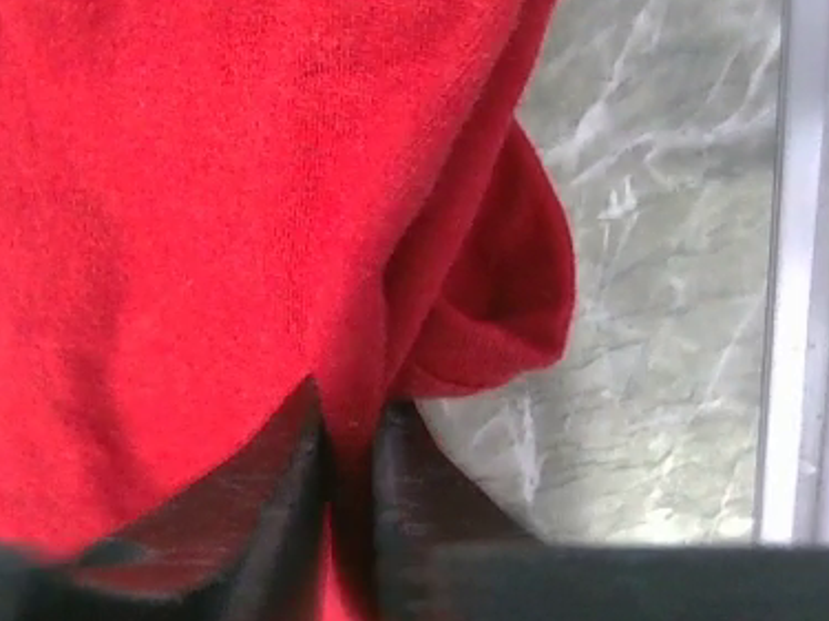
Q1. Looking at the image, is the red cloth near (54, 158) situated on the gripper's left or right?
A1. left

Q2. Measured only along the gripper's pointing direction, how far away from the fingertips is the red cloth?
A2. 4.2 cm

